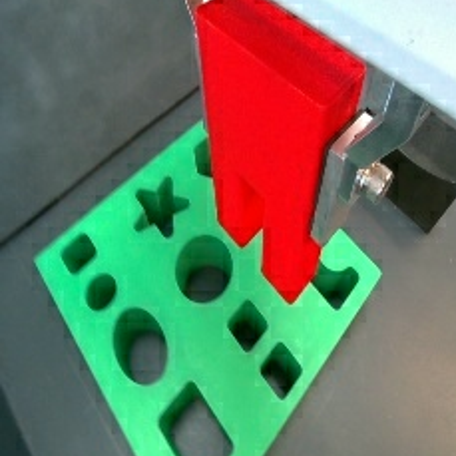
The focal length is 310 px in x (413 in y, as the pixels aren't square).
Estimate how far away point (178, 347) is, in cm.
25.9
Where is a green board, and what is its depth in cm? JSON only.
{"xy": [132, 269], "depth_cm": 28.4}
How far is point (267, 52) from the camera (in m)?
0.110
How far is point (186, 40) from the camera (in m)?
0.430
